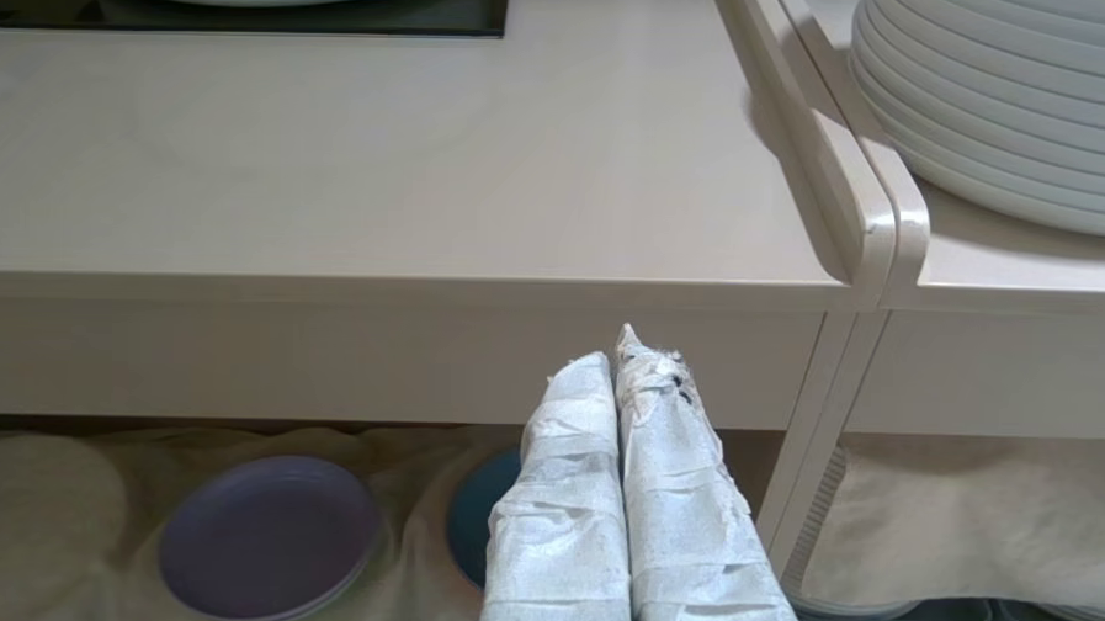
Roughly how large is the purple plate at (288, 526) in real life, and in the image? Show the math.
Physical size: about 18.5 cm
Edge pixels: (179, 600), (359, 480)
Size in pixels = sqrt((359 - 179)^2 + (600 - 480)^2) = 216 px
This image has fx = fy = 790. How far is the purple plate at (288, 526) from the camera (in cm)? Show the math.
Distance from the camera = focal length * physical size / size in pixels = 790 * 18.5 / 216 = 67.7 cm
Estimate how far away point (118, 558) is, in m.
0.72
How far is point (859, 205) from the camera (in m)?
0.35
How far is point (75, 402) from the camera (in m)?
0.41
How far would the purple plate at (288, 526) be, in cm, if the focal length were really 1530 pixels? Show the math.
Distance from the camera = focal length * physical size / size in pixels = 1530 * 18.5 / 216 = 131.0 cm
